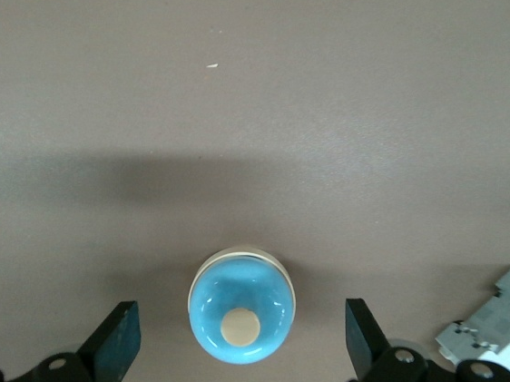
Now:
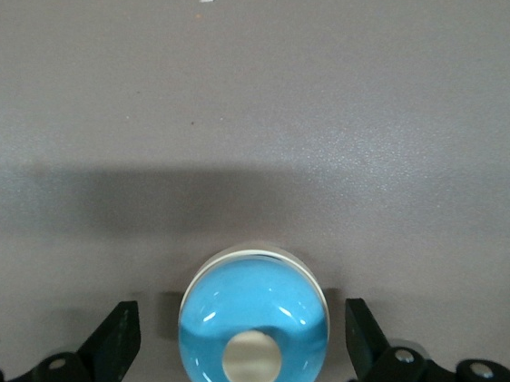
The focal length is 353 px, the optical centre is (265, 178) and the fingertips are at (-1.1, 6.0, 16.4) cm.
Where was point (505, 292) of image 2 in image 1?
[422, 283]
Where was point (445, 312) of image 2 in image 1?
[378, 297]
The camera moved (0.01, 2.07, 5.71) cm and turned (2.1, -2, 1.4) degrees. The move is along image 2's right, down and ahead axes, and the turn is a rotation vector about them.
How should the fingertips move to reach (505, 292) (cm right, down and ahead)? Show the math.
Match in image 1: (422, 283)
Lens distortion: small
Without the rotation = (422, 283) rotated by (-2.1, 2, -1.4) degrees = (442, 295)
Disparity in x = 442 − 505 = -63 px
Pixels from centre = 442 − 265 = 177 px
Depth = (focal length × move right − pixels from centre × move ahead) / disparity = (353 × 0.01 − 177 × 5.71) / (-63) = (3.53 − 1010.67) / (-63) = -1007.14 / (-63) = 16.0 cm
Right of the camera ≈ 11.1 cm
Down from the camera ≈ 5.3 cm
From the fingertips = (right, down, depth) − fingertips = (11.1, 5.3, 16.0) − (-1.1, 6.0, 16.4) = (12.2, -0.7, -0.4) cm
Would the fingertips close on that exact spot? no
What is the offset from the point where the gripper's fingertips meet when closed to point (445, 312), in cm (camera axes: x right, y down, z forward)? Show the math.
Match in image 1: (378, 297)
Lens distortion: small
Without the rotation = (378, 297) rotated by (-2.1, 2, -1.4) degrees = (396, 310)
Disparity in x = 396 − 445 = -49 px
Pixels from centre = 396 − 265 = 131 px
Depth = (focal length × move right − pixels from centre × move ahead) / disparity = (353 × 0.01 − 131 × 5.71) / (-49) = (3.53 − 748.01) / (-49) = -744.48 / (-49) = 15.2 cm
Right of the camera = (x − centre x) × depth / focal length = (445 − 265) × 15.2 / 353 = 7.8 cm
Down from the camera = (y − centre y) × depth / focal length = (312 − 178) × 15.2 / 353 = 5.8 cm
From the fingertips = (right, down, depth) − fingertips = (7.8, 5.8, 15.2) − (-1.1, 6.0, 16.4) = (8.9, -0.2, -1.2) cm
Would the fingertips close on that exact spot? no
